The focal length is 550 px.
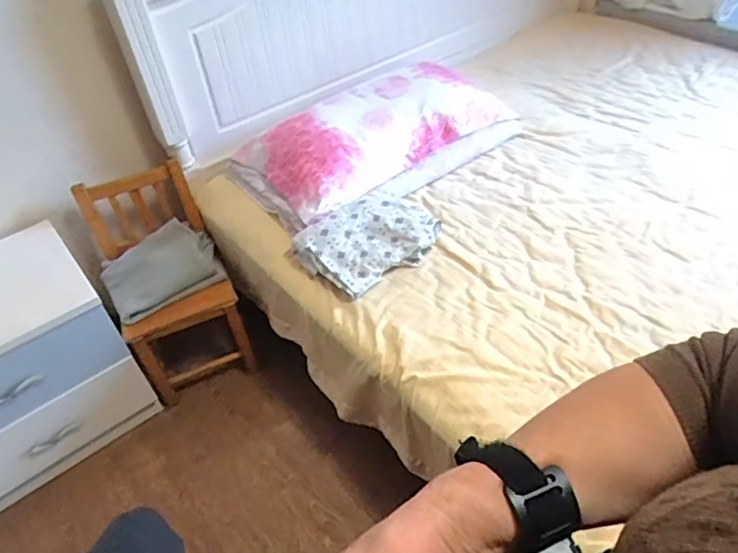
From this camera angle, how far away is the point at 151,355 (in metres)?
1.53

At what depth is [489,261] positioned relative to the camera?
127.5cm

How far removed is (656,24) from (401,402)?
1953mm

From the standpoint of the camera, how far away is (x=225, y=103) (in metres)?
1.58

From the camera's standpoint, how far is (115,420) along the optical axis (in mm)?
1413

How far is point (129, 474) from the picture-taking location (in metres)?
1.57

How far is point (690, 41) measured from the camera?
7.017ft

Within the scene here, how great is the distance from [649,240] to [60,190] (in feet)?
4.93

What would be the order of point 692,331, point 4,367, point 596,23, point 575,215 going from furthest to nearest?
point 596,23 > point 575,215 > point 4,367 > point 692,331

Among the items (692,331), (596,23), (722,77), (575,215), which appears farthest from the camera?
(596,23)

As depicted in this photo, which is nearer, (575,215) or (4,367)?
(4,367)

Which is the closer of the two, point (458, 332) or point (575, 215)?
point (458, 332)

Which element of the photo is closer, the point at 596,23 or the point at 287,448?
the point at 287,448

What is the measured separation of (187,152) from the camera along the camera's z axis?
156.1 cm

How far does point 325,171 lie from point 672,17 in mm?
1681

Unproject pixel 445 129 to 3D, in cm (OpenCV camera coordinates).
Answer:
(21.5, -41.5, 155.4)

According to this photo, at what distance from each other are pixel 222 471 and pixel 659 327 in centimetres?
111.7

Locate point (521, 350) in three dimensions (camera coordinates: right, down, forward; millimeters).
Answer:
(297, 143, 1076)

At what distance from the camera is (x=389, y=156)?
56.96 inches

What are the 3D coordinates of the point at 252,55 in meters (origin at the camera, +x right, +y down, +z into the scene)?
(-0.326, -0.618, 1.553)

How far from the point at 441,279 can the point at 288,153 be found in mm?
537

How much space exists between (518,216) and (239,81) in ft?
2.82

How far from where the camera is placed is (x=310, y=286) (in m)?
1.27
